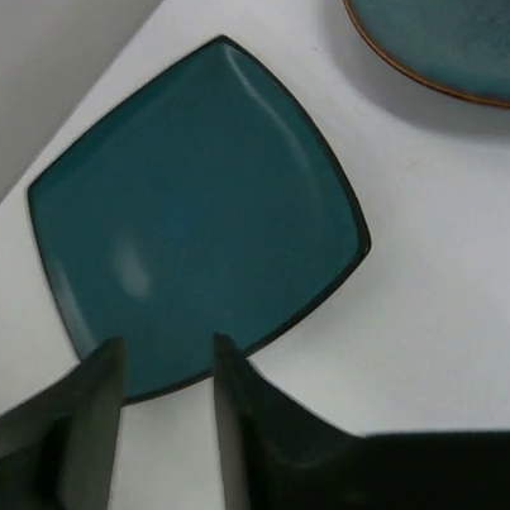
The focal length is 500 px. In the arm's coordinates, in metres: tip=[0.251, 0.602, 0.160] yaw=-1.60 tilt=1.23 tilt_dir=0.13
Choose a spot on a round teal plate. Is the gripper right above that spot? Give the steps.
Round teal plate: at (482, 38)
Spot straight below the gripper: (281, 388)
Gap right in the picture ≈ 0.118 m
Gap up in the picture ≈ 0.159 m
Picture right, in the arm's axes = (cos(yaw), sin(yaw)) = (cos(-1.60), sin(-1.60)) = (-0.029, -1.000)
Picture up, in the arm's axes = (-sin(yaw), cos(yaw)) = (1.000, -0.029)
Move = gap right * picture right + gap up * picture up = 0.118 * (-0.029, -1.000) + 0.159 * (1.000, -0.029) = (0.156, -0.123) m
Goal = tip + move = (0.251, 0.602) + (0.156, -0.123) = (0.407, 0.479) m
Distance to move = sqrt(0.156^2 + (-0.123)^2) = 0.199 m
Lined up (within 0.02 m)? 0.199 >= 0.02, so no
